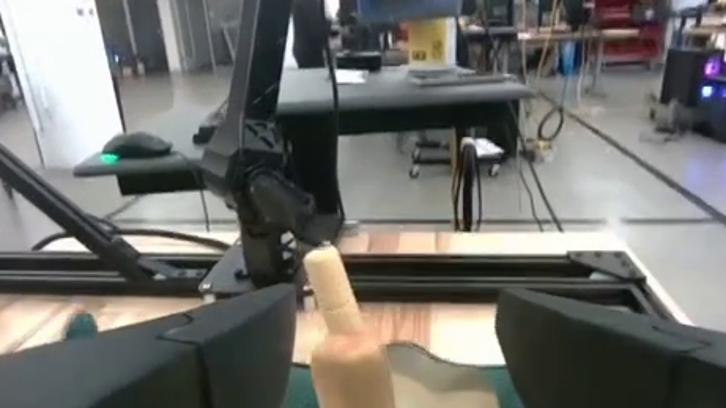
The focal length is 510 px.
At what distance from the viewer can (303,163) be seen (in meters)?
0.88

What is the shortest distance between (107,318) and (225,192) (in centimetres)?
18.6

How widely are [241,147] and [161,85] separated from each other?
4594mm

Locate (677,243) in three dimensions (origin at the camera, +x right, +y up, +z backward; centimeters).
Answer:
(157.7, -19.9, -256.9)

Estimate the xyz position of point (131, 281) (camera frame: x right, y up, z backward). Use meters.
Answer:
(-0.259, -0.086, -0.559)

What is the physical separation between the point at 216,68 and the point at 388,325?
4.83 metres

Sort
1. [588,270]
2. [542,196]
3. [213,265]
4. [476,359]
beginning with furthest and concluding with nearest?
[542,196] → [213,265] → [588,270] → [476,359]

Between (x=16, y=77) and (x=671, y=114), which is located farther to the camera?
(x=671, y=114)

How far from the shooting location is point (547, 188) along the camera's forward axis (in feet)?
11.05

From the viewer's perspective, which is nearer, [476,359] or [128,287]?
[476,359]

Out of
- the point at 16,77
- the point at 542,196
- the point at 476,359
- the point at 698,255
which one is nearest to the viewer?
the point at 476,359

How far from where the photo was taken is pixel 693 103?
4.37m

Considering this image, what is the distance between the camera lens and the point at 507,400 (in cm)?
20.1

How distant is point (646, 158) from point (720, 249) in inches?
60.43

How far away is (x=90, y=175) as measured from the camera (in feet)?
2.77

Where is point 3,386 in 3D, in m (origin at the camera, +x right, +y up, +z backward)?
(-0.030, -0.015, -0.041)

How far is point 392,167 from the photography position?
12.149ft

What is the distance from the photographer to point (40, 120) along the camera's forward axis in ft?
13.13

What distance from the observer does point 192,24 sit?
472.3 centimetres

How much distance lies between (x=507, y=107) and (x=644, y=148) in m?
3.72

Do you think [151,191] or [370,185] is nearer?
[151,191]

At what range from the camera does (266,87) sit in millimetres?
495

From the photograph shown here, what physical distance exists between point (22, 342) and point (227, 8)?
477.4cm
